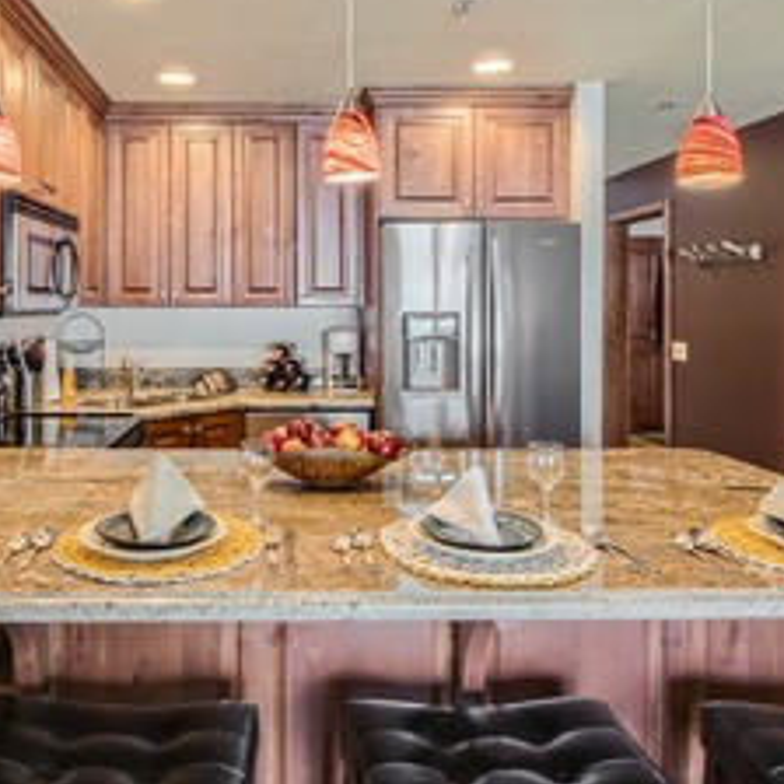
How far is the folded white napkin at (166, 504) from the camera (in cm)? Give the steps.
Edge pixels: (137, 538), (195, 488)
Real size: about 14.1 cm
Size in the image = sqrt((195 - 137)^2 + (538 - 488)^2) = 77 px
Focal length: about 780 px
Distance = focal length * real size / size in the image = 780 * 14.1 / 77 = 142.8 cm
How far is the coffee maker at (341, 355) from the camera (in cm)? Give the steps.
Edge pixels: (340, 325), (341, 388)
Real size: about 34.9 cm
Size in the image = sqrt((341 - 340)^2 + (388 - 325)^2) = 63 px
Distance = focal length * real size / size in the image = 780 * 34.9 / 63 = 432.1 cm
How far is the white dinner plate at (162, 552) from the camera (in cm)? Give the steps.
Edge pixels: (78, 535), (224, 535)
Real size: about 25.6 cm
Size in the image = 224 - 78 = 146 px
Distance = focal length * real size / size in the image = 780 * 25.6 / 146 = 136.8 cm
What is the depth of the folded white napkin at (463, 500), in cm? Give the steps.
Edge pixels: (476, 465), (477, 542)
Real size: about 14.0 cm
Size in the image = sqrt((477 - 476)^2 + (542 - 465)^2) = 77 px
Distance = focal length * real size / size in the image = 780 * 14.0 / 77 = 141.8 cm
